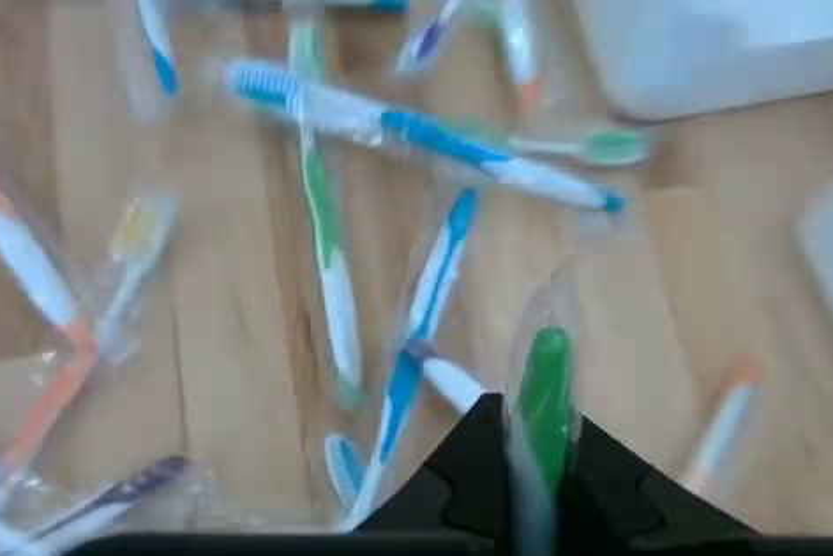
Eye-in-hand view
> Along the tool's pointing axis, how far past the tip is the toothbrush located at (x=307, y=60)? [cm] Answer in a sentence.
Looking down the gripper's axis, the fingertips are behind the toothbrush located at (x=307, y=60) by 19.4 cm.
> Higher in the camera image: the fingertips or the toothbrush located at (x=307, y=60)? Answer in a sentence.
In the camera image, the toothbrush located at (x=307, y=60) appears higher than the fingertips.
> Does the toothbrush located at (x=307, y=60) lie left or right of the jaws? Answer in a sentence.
To reach the toothbrush located at (x=307, y=60), the hand has to go left.
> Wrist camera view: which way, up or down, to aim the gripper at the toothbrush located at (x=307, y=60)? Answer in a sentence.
To face the toothbrush located at (x=307, y=60) head-on, the arm should shift in its camera frame up.
